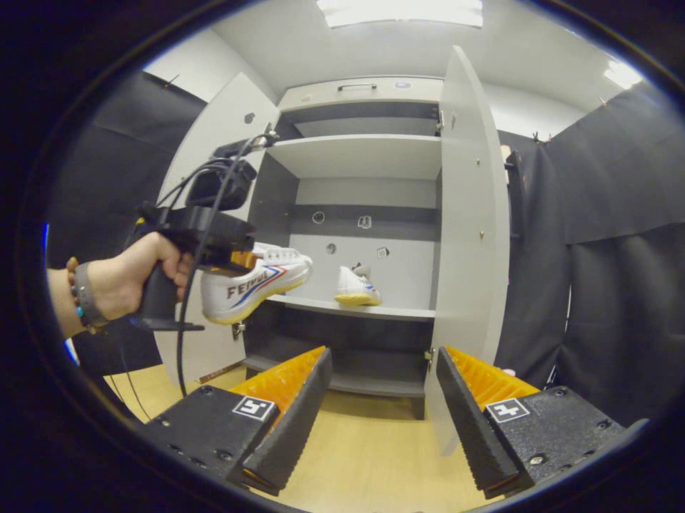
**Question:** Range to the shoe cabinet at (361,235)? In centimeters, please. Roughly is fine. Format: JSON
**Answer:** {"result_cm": 75}

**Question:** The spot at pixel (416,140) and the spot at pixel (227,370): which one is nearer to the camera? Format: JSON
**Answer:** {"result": "spot at pixel (416,140)"}

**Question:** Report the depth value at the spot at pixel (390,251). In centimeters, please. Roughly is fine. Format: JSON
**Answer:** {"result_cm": 72}

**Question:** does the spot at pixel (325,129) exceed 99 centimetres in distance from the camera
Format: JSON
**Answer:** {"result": false}

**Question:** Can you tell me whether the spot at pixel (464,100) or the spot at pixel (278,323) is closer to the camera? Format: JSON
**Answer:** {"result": "spot at pixel (464,100)"}

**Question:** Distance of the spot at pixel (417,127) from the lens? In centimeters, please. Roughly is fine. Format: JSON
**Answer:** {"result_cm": 61}

